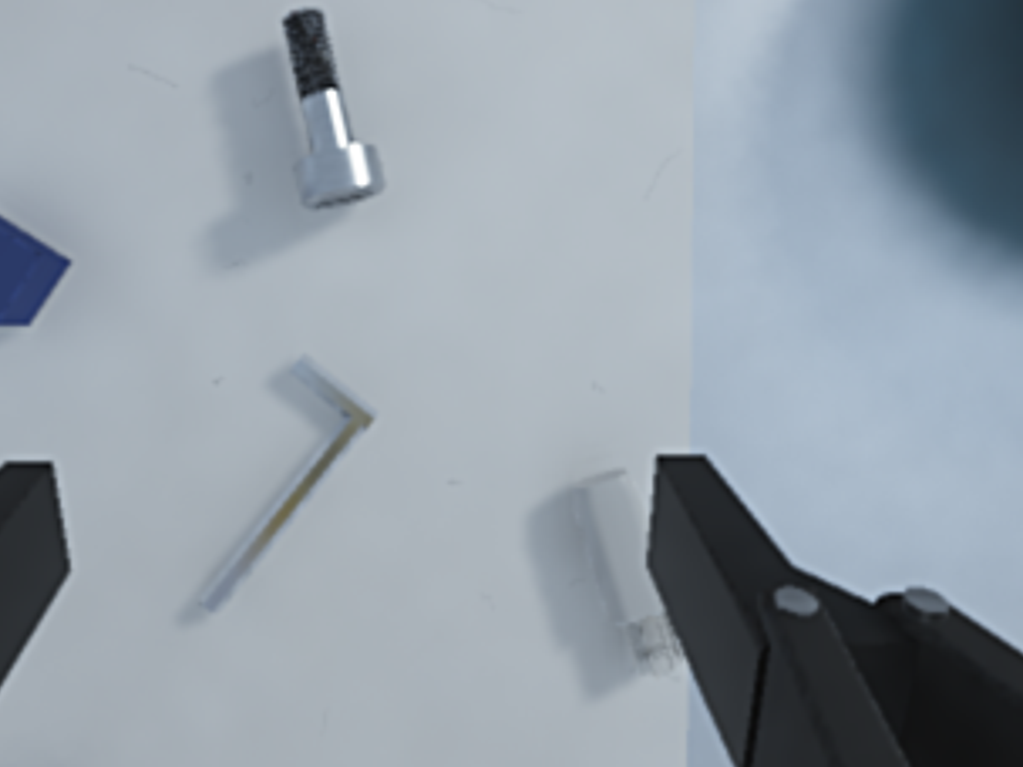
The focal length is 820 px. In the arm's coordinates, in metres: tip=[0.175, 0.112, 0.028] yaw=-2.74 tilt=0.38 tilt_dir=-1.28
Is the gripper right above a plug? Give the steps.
Plug: pixel (620, 566)
Going straight down, the gripper lands at: (363, 440)
Error right in the image ≈ 0.067 m
Error up in the image ≈ -0.032 m
Image right, in the arm's axes = (cos(yaw), sin(yaw)) = (cos(-2.74), sin(-2.74)) = (-0.920, -0.391)
Image up, in the arm's axes = (-sin(yaw), cos(yaw)) = (0.391, -0.920)
Move = error right × image right + error up × image up = 0.067 × (-0.920, -0.391) + (-0.032) × (0.391, -0.920) = (-0.074, 0.003) m
New position = tip + move = (0.175, 0.112) + (-0.074, 0.003) = (0.101, 0.115) m
Distance to move = √((-0.074)² + 0.003²) = 0.074 m
Lined up (within 0.02 m)? 0.074 ≥ 0.02, so no
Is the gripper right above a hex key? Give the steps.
Hex key: pixel (301, 486)
Going straight down, the gripper lands at: (363, 440)
Error right in the image ≈ -0.016 m
Error up in the image ≈ -0.010 m
Image right, in the arm's axes = (cos(yaw), sin(yaw)) = (cos(-2.74), sin(-2.74)) = (-0.920, -0.391)
Image up, in the arm's axes = (-sin(yaw), cos(yaw)) = (0.391, -0.920)
Move = error right × image right + error up × image up = -0.016 × (-0.920, -0.391) + (-0.010) × (0.391, -0.920) = (0.011, 0.015) m
New position = tip + move = (0.175, 0.112) + (0.011, 0.015) = (0.186, 0.127) m
Distance to move = √(0.011² + 0.015²) = 0.019 m
Lined up (within 0.02 m)? 0.019 < 0.02, so yes
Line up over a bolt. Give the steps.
Bolt: pixel (328, 122)
Going straight down, the gripper lands at: (363, 440)
Error right in the image ≈ -0.008 m
Error up in the image ≈ 0.083 m
Image right, in the arm's axes = (cos(yaw), sin(yaw)) = (cos(-2.74), sin(-2.74)) = (-0.920, -0.391)
Image up, in the arm's axes = (-sin(yaw), cos(yaw)) = (0.391, -0.920)
Move = error right × image right + error up × image up = -0.008 × (-0.920, -0.391) + 0.083 × (0.391, -0.920) = (0.040, -0.073) m
New position = tip + move = (0.175, 0.112) + (0.040, -0.073) = (0.215, 0.039) m
Distance to move = √(0.040² + (-0.073)²) = 0.083 m
Lined up before the move (within 0.02 m)? 0.083 ≥ 0.02, so no
